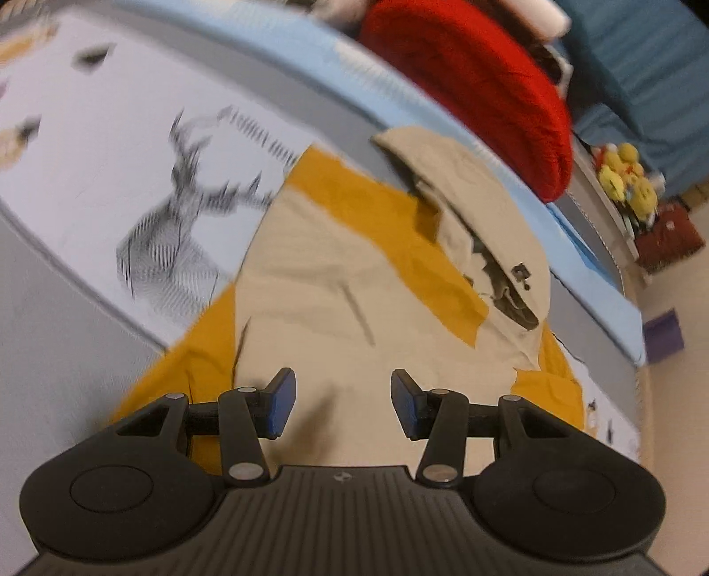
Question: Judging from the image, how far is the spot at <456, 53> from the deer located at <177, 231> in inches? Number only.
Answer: 21.3

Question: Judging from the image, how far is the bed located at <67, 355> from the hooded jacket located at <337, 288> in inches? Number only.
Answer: 9.2

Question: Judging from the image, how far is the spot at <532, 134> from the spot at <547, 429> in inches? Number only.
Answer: 25.1

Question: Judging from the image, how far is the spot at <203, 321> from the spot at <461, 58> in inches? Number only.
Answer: 23.1

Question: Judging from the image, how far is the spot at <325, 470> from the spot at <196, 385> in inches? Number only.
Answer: 6.6

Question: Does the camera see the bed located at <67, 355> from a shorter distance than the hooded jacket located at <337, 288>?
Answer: yes

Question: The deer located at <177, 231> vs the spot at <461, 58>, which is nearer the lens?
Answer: deer located at <177, 231>

